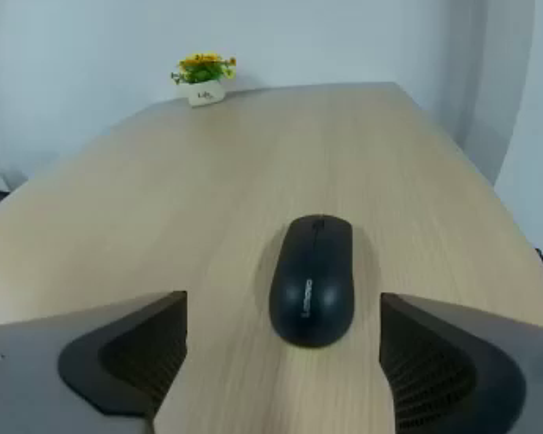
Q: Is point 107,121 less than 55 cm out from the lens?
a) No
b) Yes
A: a
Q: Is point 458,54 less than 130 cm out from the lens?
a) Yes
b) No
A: a
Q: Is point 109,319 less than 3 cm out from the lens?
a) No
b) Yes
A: a
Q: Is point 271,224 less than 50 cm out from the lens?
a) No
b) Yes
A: b
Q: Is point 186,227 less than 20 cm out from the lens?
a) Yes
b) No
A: b
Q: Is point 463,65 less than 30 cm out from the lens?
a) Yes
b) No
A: b
